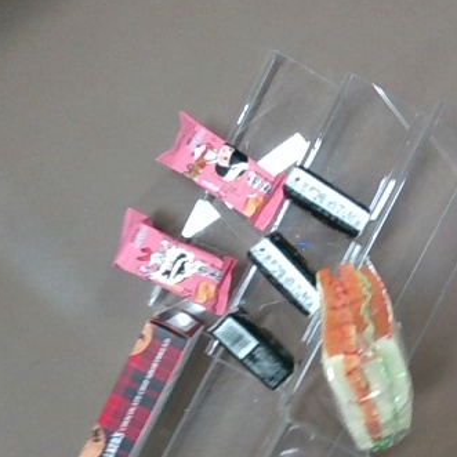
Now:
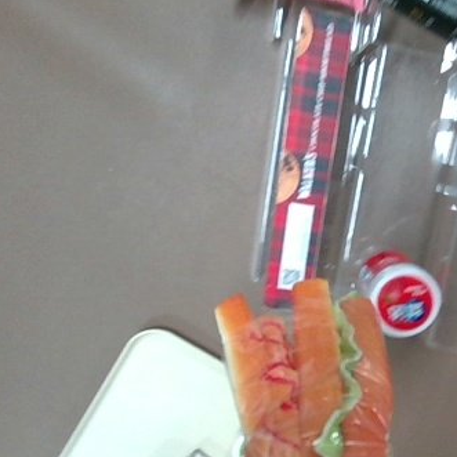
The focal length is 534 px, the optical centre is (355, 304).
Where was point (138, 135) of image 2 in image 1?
[10, 337]
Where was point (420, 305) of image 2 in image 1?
out of view
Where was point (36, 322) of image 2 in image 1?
out of view
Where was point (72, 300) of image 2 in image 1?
out of view
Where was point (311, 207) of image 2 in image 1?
out of view
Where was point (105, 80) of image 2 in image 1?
out of view
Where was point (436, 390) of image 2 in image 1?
out of view
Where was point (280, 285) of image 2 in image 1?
out of view
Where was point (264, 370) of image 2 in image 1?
out of view
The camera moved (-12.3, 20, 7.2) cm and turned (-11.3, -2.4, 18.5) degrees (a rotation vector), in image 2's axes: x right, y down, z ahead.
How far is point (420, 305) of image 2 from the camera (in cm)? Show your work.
Same point in image 1: out of view, so can't triangulate
Depth by eye ~ 41.0 cm
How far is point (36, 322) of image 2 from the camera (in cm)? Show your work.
Same point in image 1: out of view, so can't triangulate
Depth by eye ~ 56.0 cm
